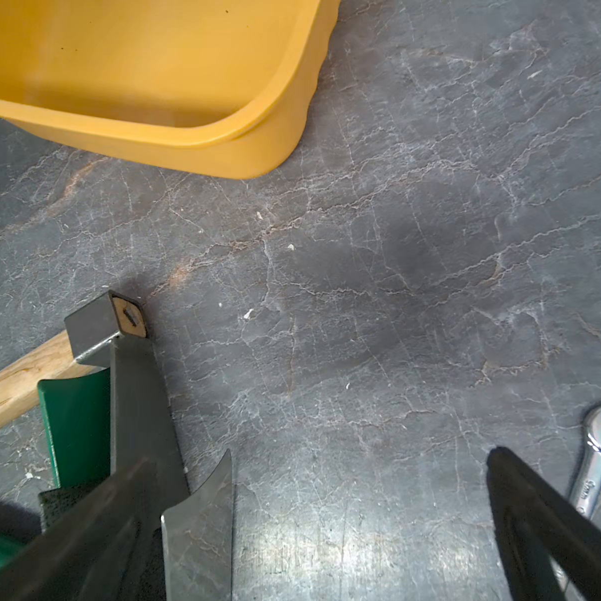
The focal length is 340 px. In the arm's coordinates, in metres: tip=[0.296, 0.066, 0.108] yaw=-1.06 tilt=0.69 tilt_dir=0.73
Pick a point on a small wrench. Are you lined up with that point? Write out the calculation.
Small wrench: at (597, 458)
Where the gripper would land, going straight down: (351, 425)
Offset right in the picture ~ 0.122 m
Offset up in the picture ~ -0.010 m
Picture right, in the arm's axes = (cos(yaw), sin(yaw)) = (cos(-1.06), sin(-1.06)) = (0.489, -0.872)
Picture up, in the arm's axes = (-sin(yaw), cos(yaw)) = (0.872, 0.489)
Move = offset right * picture right + offset up * picture up = 0.122 * (0.489, -0.872) + (-0.010) * (0.872, 0.489) = (0.051, -0.111) m
New position = tip + move = (0.296, 0.066) + (0.051, -0.111) = (0.347, -0.045) m
Distance to move = sqrt(0.051**2 + (-0.111)**2) = 0.122 m
Lined up (within 0.02 m)? 0.122 >= 0.02, so no
